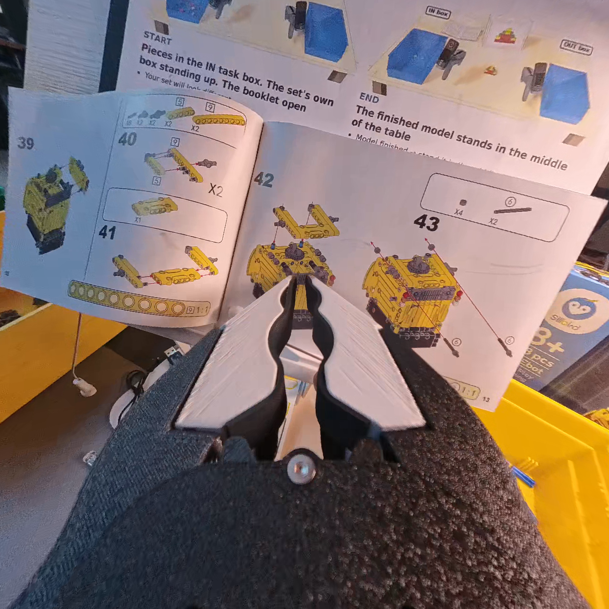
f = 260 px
[request] ok so the point at (526,228) and the point at (268,393), which one is further away from the camera in this shot
[reply] My answer is the point at (526,228).
[request] How much more distant than the point at (100,190) is the point at (99,385)? No need to be exact.
[reply] by 6 inches
[request] Quick one: depth of the point at (45,292)? No need to be exact.
[reply] The camera is 6 inches from the point at (45,292).
[request] distance from camera to the point at (49,49)? No need to be exact.
[reply] 6 inches or so.
